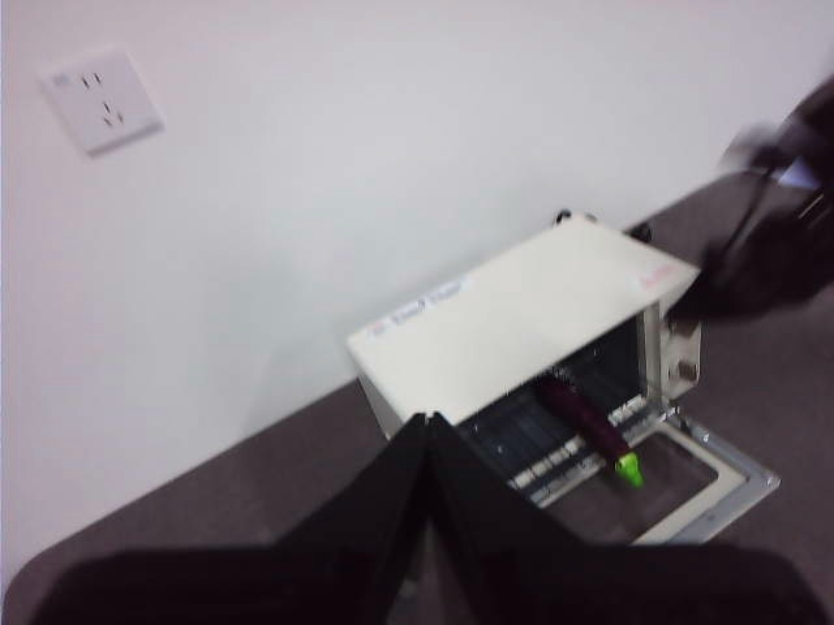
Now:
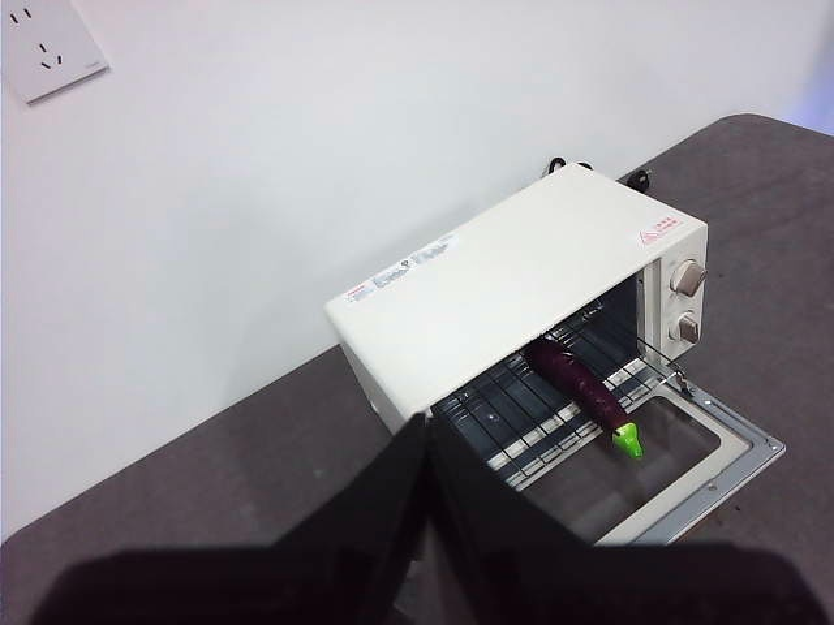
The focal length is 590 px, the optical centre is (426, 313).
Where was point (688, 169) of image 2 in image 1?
[689, 223]
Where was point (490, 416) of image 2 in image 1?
[500, 448]
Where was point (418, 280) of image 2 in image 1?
[433, 318]
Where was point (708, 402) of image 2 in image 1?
[706, 439]
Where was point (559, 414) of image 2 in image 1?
[565, 447]
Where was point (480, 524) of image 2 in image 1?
on the gripper
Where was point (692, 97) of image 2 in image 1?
[692, 156]
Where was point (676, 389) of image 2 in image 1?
[676, 426]
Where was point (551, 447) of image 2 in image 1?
[557, 477]
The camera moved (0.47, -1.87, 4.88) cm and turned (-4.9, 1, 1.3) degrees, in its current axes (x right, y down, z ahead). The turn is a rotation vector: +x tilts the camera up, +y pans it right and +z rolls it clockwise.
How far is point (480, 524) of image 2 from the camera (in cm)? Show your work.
In image 1: it moves with the camera, so can't triangulate
Depth ≈ 8.3 cm
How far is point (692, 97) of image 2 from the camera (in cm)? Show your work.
In image 1: (692, 156)
Lens distortion: small
Corrected for the turn = (692, 156) rotated by (4.9, -1, -1.3) degrees = (683, 96)
Disparity in x = 683 - 692 = -9 px, too small to triangulate
Depth ≈ 103.9 cm
